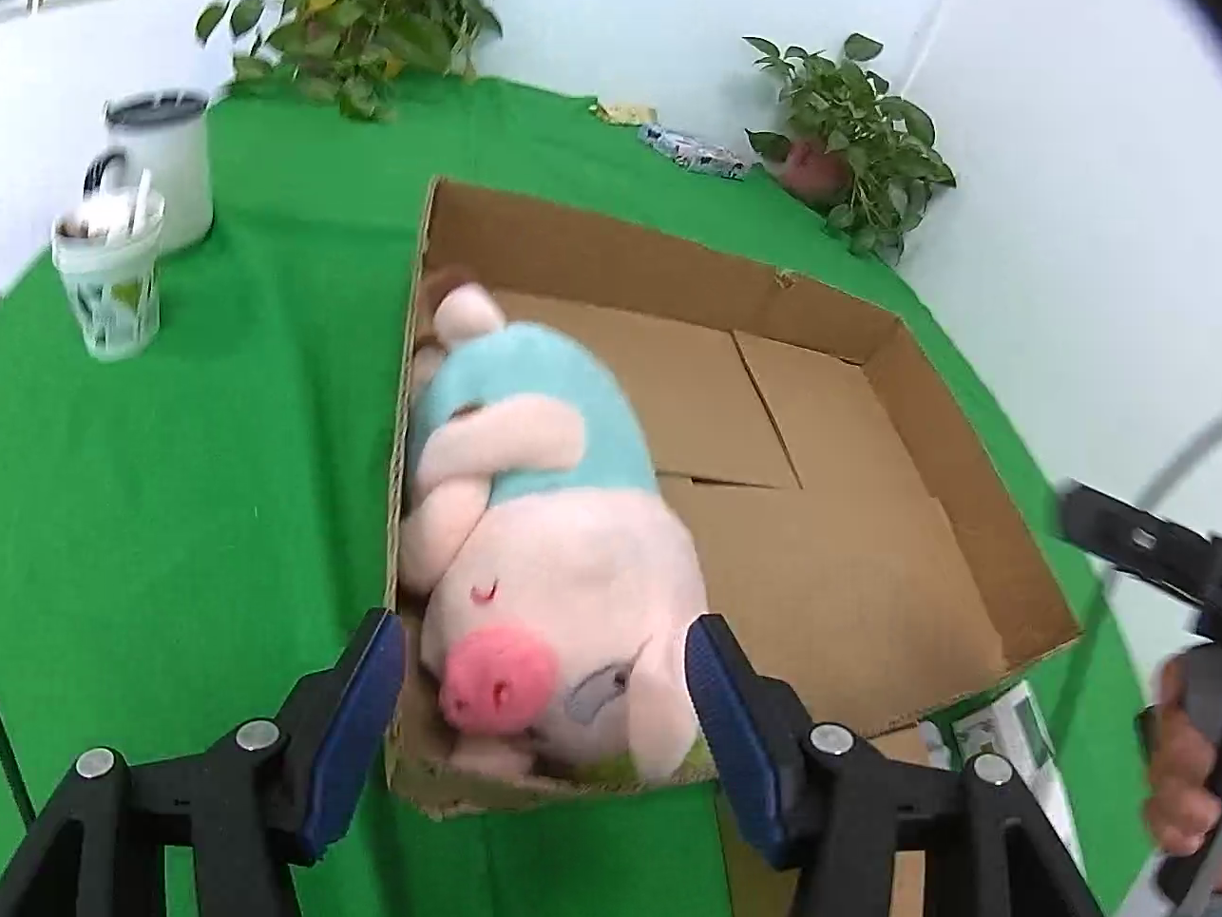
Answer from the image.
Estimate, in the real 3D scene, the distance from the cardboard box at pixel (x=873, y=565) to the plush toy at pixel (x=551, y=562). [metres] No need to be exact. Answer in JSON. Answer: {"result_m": 0.27}
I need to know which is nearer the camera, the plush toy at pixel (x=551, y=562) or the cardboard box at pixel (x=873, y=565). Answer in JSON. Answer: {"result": "plush toy"}
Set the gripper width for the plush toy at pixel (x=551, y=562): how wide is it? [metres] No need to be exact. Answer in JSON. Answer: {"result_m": 0.10}
